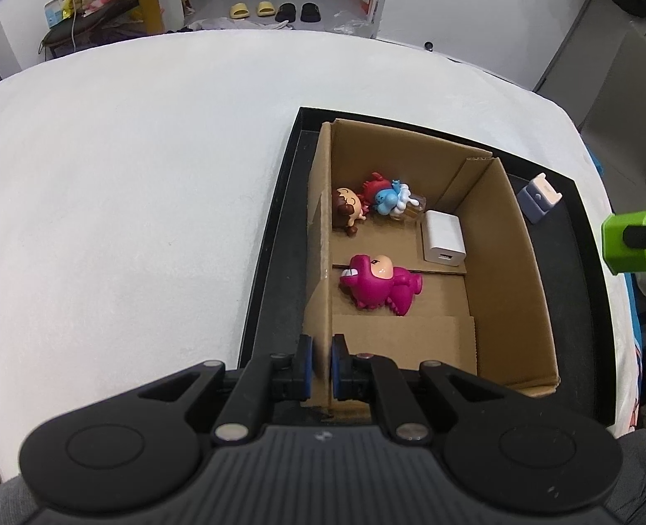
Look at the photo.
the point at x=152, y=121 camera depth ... 0.347 metres
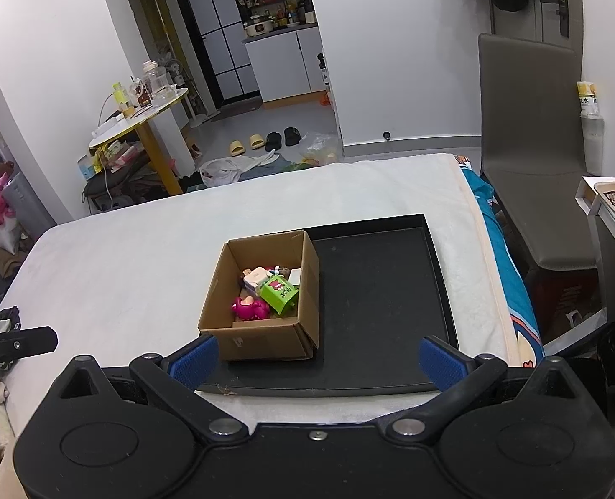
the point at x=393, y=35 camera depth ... 1.284 metres
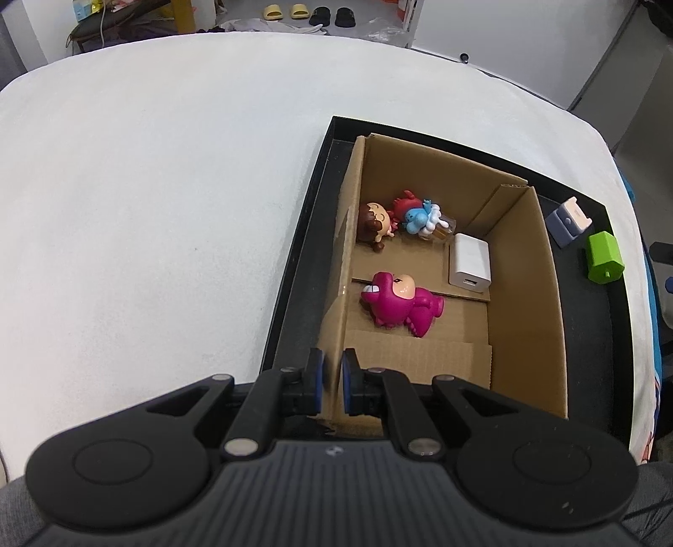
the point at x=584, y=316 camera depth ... 0.285 metres
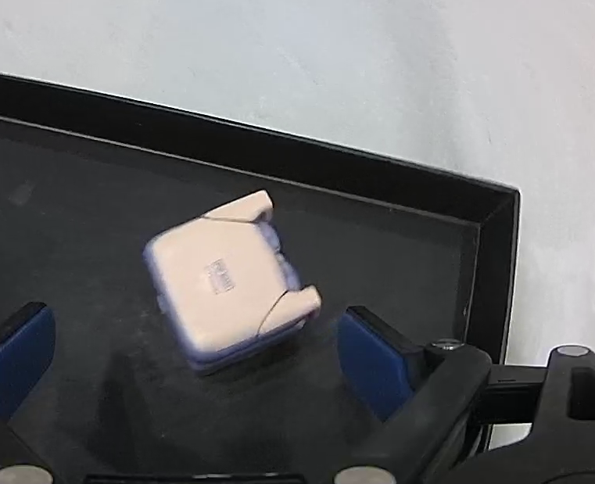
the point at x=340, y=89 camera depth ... 0.248 metres
